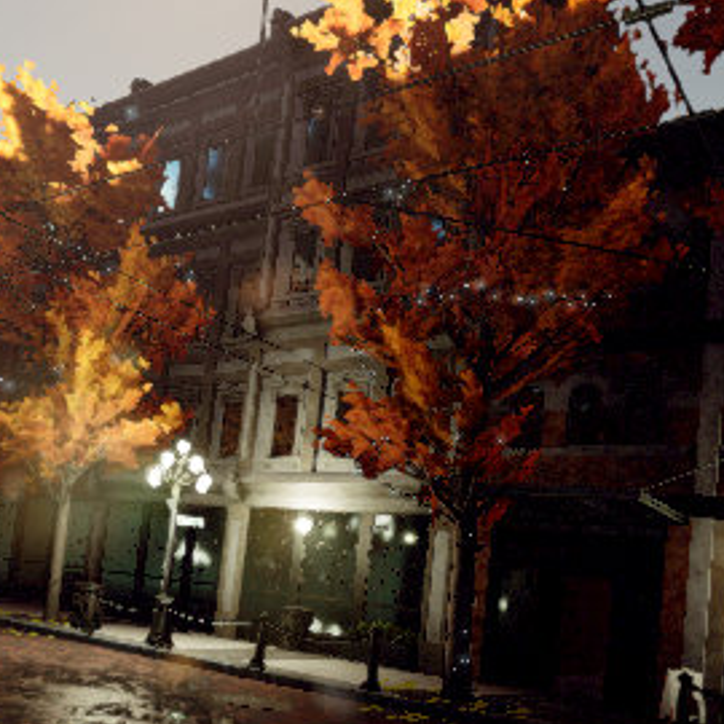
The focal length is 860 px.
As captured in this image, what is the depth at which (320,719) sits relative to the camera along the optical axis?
30.1ft

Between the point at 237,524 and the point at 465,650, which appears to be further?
the point at 237,524

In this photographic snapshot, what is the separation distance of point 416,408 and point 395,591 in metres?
5.48

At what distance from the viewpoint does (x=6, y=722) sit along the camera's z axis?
21.4 feet

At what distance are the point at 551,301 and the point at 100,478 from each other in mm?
13477

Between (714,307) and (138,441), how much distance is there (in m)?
10.2

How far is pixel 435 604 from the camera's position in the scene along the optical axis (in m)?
15.9

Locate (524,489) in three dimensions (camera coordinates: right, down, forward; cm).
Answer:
(229, 195, 1307)

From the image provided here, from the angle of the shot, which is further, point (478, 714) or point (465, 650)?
point (465, 650)

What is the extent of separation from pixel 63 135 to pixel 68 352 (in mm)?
3749

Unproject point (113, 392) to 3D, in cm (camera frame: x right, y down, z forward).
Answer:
(-481, 61, 1607)

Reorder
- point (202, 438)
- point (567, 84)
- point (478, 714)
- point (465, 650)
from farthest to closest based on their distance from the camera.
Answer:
point (202, 438) → point (567, 84) → point (465, 650) → point (478, 714)

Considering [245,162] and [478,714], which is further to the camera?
[245,162]

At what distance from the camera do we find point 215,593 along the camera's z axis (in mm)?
19099

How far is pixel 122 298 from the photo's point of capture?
17.2m

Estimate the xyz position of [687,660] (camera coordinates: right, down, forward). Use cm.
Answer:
(499, 476, 1387)

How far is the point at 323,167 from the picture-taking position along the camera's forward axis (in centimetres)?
2041

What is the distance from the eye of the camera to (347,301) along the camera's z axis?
13.1 meters

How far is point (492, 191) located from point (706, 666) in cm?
807

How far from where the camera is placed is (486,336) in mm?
12357

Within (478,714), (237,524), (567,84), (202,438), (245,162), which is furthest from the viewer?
(245,162)

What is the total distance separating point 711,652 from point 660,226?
7.31 m

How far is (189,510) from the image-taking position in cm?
2008
